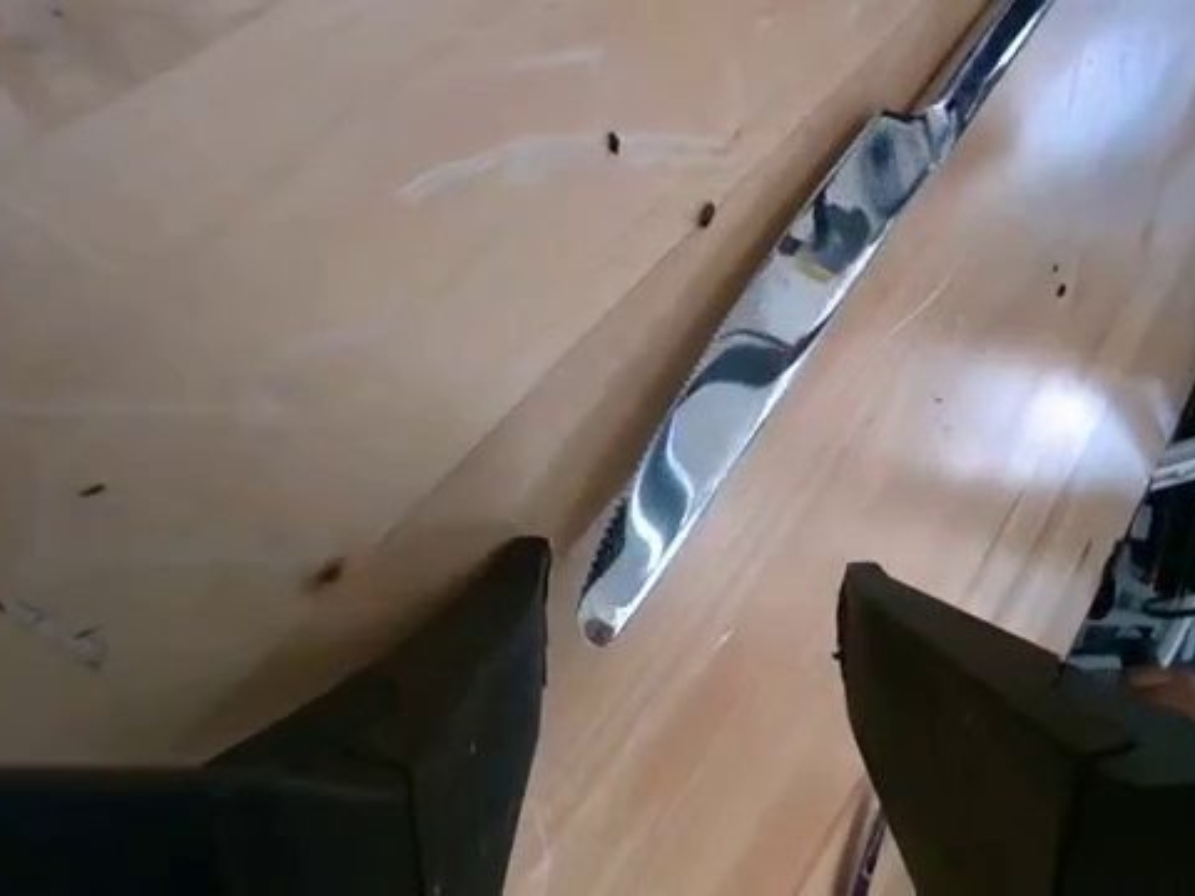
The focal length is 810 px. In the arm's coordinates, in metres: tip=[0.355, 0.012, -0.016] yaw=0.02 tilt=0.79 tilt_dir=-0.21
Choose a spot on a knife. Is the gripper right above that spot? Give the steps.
Knife: pixel (745, 401)
Spot straight below the gripper: (635, 565)
Gap right in the picture ~ 0.022 m
Gap up in the picture ~ 0.019 m
Picture right, in the arm's axes = (cos(yaw), sin(yaw)) = (cos(0.02), sin(0.02)) = (1.000, 0.020)
Picture up, in the arm's axes = (-sin(yaw), cos(yaw)) = (-0.020, 1.000)
Move = gap right * picture right + gap up * picture up = 0.022 * (1.000, 0.020) + 0.019 * (-0.020, 1.000) = (0.022, 0.019) m
Target = tip + move = (0.355, 0.012) + (0.022, 0.019) = (0.377, 0.031) m
Length of the move = sqrt(0.022**2 + 0.019**2) = 0.029 m
Lined up (within 0.02 m)? 0.029 >= 0.02, so no
